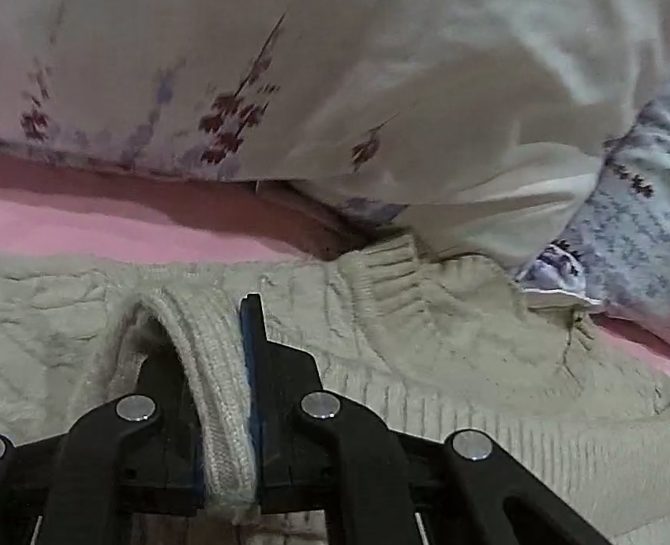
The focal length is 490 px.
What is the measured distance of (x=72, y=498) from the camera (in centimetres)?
5.6

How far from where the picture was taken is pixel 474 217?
20.8 cm

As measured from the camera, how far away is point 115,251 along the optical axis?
15.9 centimetres

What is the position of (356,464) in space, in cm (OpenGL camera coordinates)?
(0.4, -3.0, -7.2)

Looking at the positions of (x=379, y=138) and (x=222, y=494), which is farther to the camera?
(x=379, y=138)

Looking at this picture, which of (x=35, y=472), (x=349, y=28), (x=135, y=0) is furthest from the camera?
(x=349, y=28)

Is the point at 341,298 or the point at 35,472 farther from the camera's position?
the point at 341,298

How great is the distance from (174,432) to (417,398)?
12.9cm

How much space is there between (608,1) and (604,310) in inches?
9.66

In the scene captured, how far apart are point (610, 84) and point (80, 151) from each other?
0.211 meters

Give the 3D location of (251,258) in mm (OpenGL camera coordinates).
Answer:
(-33, 5, -191)

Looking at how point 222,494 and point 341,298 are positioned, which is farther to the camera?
point 341,298

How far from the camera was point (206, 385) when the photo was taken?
0.085 metres

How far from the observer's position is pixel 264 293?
0.178 metres

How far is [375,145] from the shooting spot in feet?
0.550

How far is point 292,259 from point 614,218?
22.7cm

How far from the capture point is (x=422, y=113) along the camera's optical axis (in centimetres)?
15.5

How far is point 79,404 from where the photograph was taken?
0.402 ft

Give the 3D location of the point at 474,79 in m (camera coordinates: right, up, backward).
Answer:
(0.047, 0.058, -0.142)

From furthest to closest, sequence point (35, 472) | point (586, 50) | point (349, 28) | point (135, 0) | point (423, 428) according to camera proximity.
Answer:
1. point (423, 428)
2. point (586, 50)
3. point (349, 28)
4. point (135, 0)
5. point (35, 472)

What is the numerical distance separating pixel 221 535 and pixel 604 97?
209mm

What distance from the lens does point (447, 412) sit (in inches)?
7.71
